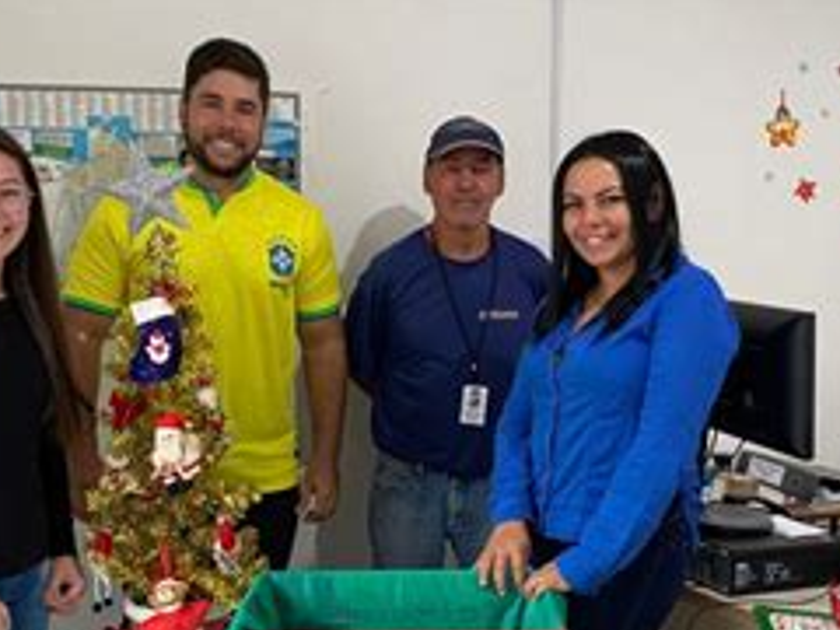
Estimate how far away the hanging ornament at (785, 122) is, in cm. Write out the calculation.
Edges: (783, 91), (780, 148)
Real span ≈ 15.1 cm
Span in pixels = √((783 - 780)² + (148 - 91)²) = 57 px
Focal length ≈ 1240 px
Depth = focal length · real span / span in pixels = 1240 · 15.1 / 57 = 328.5 cm
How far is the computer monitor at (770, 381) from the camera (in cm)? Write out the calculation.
Edges: (766, 304), (767, 449)
Real span ≈ 28.8 cm
Span in pixels = √((767 - 766)² + (449 - 304)²) = 145 px
Depth = focal length · real span / span in pixels = 1240 · 28.8 / 145 = 246.3 cm
